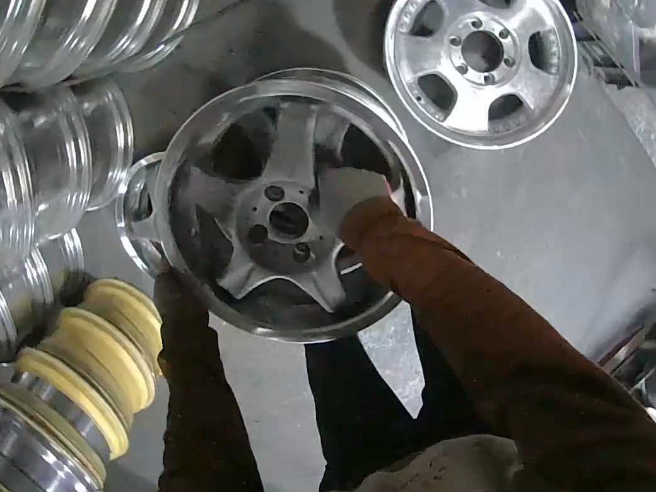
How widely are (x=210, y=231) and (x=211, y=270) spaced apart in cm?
6.8

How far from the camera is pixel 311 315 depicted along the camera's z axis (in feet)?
2.024

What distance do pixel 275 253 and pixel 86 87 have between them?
0.861 m

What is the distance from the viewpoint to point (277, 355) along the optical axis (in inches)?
54.66

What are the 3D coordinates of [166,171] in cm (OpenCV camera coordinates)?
(-23.7, -10.4, 52.2)

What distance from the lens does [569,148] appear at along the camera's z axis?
0.929 metres

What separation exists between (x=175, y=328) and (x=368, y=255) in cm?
29.8

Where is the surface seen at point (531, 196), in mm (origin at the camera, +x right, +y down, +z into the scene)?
(591, -141, 1012)

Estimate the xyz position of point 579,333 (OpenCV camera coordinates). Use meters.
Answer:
(0.891, 0.329, 1.153)

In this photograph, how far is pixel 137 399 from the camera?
107.1 centimetres

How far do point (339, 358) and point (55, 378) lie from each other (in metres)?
0.746

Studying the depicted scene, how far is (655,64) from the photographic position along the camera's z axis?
62.6 centimetres

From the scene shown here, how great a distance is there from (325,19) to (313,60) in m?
0.117

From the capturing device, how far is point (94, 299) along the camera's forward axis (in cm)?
116.9

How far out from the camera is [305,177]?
50.1 cm

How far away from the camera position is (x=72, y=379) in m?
0.816

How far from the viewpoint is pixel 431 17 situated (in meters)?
0.864
